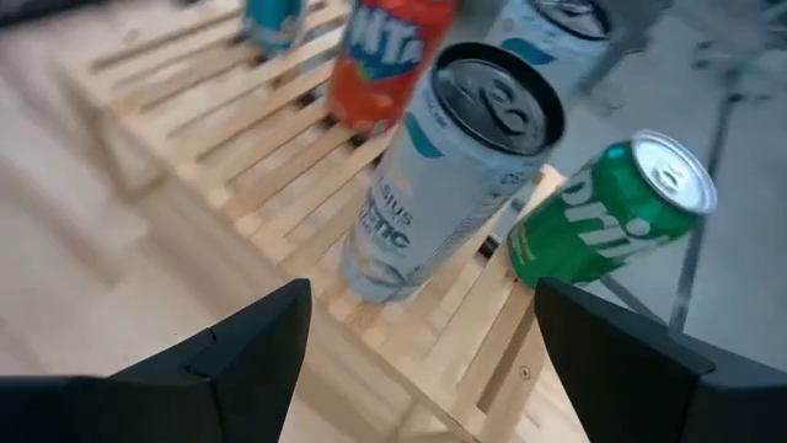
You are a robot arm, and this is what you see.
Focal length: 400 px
<question>How wide do my fingers need to spread to hold the tall silver can at (438, 172)?</question>
<answer>5.1 cm</answer>
<question>What gripper opening do I need for the green Sprite can at (610, 215)?</question>
<answer>6.2 cm</answer>
<question>In this picture, how far from the camera is the green Sprite can at (610, 215)?</question>
<answer>22.2 cm</answer>
